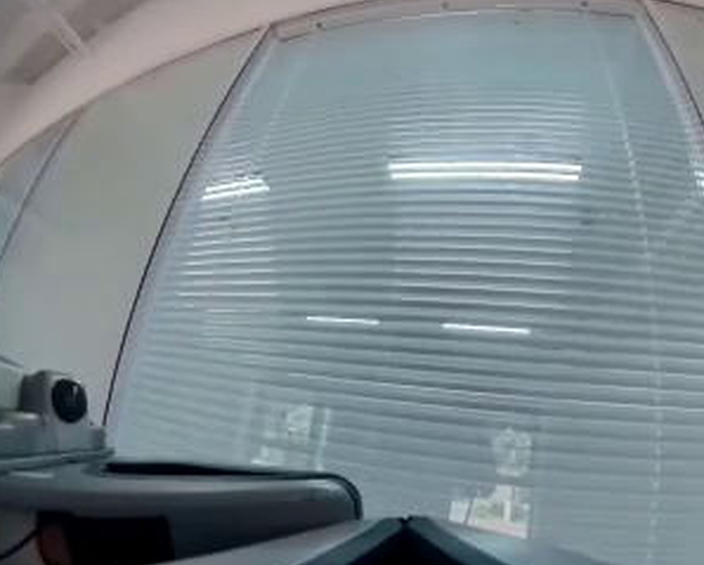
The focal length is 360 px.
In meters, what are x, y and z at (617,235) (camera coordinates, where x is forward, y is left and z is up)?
(0.497, -0.431, 0.093)

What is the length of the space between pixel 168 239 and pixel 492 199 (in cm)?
72.8

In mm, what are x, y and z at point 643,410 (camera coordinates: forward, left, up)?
(376, -404, -167)

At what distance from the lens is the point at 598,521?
336 mm

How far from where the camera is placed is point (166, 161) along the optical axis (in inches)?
39.41

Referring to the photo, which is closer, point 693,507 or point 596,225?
point 693,507

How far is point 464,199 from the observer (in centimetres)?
61.9

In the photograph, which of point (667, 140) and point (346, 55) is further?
point (346, 55)

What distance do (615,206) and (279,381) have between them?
0.650 metres

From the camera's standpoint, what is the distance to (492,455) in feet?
1.397

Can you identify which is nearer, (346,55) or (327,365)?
(327,365)

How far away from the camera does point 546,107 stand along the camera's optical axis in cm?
65.9

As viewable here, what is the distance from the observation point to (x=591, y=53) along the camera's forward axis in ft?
2.286

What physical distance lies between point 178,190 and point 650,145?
1.085 meters

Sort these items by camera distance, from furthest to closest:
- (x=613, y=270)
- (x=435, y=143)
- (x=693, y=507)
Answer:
(x=435, y=143)
(x=613, y=270)
(x=693, y=507)

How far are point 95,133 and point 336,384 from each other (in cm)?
158.2

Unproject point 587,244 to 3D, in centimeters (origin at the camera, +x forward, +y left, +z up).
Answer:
(50.8, -37.7, 7.3)

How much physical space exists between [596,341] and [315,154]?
0.667 m

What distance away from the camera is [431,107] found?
750 mm

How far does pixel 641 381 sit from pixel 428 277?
0.364 meters

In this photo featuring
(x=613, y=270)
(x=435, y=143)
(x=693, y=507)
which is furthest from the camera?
(x=435, y=143)

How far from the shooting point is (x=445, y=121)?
2.357 feet

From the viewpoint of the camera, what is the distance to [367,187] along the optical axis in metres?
0.699
